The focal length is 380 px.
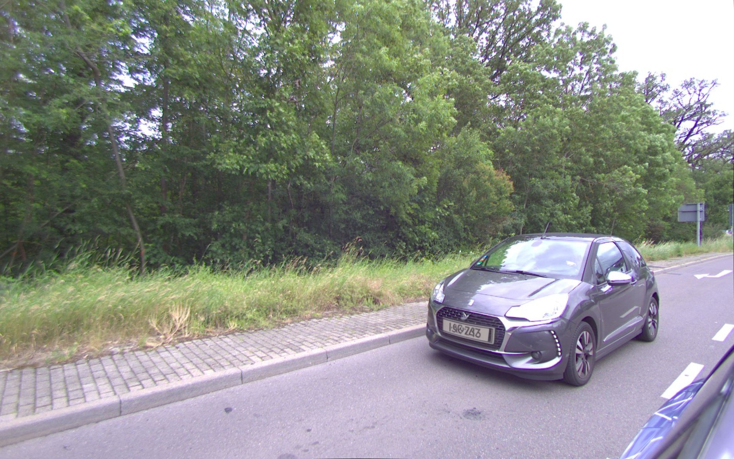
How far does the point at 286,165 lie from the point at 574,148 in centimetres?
2305

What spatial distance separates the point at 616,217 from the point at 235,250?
27273 millimetres

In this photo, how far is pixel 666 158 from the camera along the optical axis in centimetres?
2564

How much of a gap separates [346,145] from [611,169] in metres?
19.8

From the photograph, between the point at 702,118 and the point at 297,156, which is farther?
the point at 702,118

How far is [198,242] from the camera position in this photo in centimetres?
1379

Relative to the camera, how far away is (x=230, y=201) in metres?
13.1

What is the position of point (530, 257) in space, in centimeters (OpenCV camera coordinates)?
(264, 49, 594)

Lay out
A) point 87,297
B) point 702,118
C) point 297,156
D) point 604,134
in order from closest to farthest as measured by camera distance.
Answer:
point 87,297 → point 297,156 → point 604,134 → point 702,118

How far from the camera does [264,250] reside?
12394 mm

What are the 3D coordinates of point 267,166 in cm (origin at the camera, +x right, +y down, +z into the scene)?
(-250, -148, 998)

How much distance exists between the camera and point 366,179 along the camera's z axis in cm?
1259

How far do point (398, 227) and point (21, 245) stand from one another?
12.5 m

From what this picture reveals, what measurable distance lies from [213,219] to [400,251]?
23.5 feet

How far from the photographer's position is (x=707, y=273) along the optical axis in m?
13.9

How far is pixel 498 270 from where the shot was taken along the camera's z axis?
446cm

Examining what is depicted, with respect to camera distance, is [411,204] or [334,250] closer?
[334,250]

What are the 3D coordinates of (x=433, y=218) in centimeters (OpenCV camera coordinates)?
(301, -29, 1599)

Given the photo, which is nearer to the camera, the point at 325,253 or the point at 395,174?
the point at 395,174

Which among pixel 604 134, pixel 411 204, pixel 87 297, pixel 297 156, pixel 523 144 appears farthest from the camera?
pixel 604 134

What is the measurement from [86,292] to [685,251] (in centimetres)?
2928

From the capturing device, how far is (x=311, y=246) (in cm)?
1311

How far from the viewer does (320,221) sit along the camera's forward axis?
13.8m
